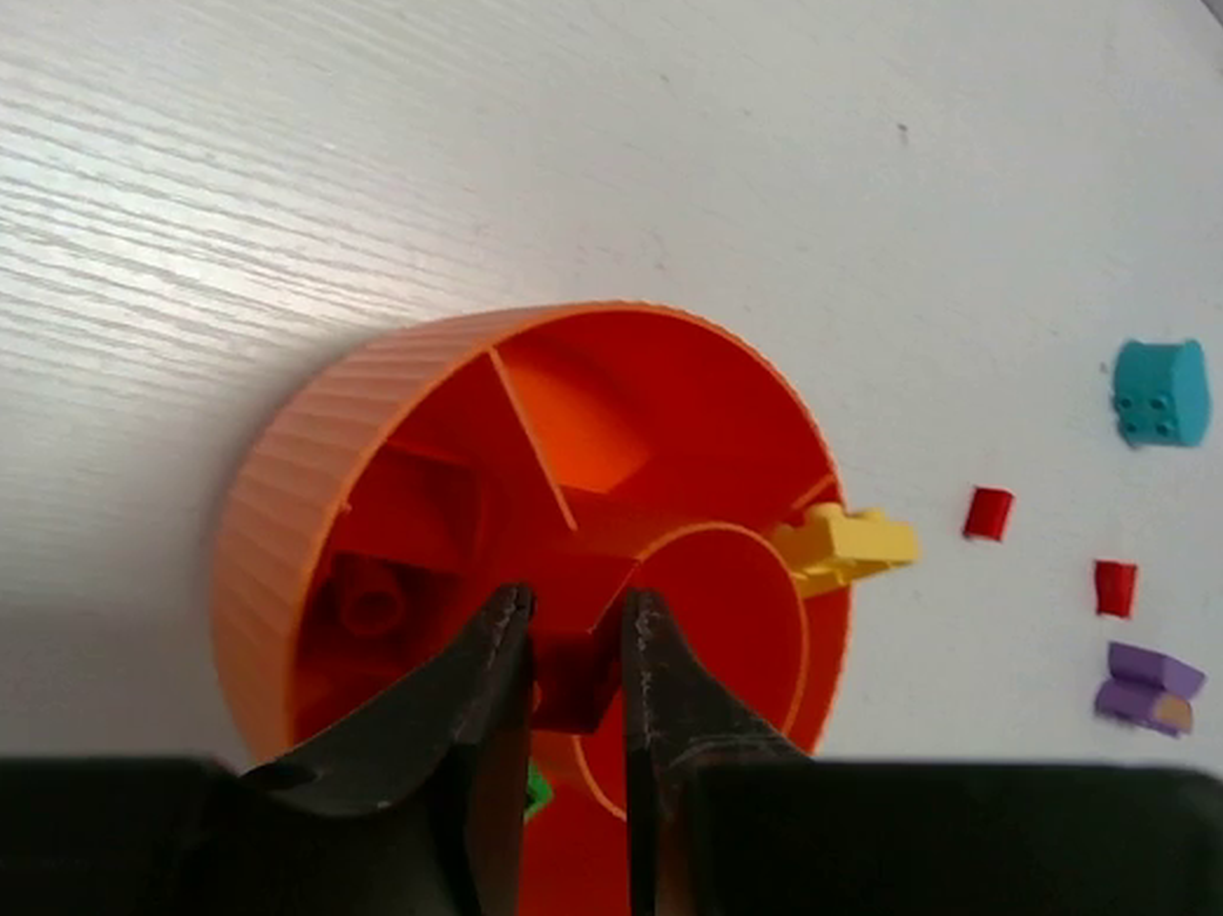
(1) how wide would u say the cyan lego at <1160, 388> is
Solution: around 5.2 cm
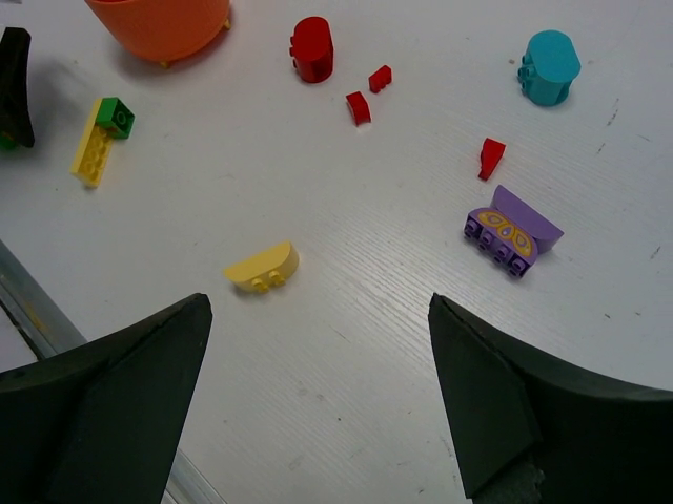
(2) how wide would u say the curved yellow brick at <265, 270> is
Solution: around 3.0 cm
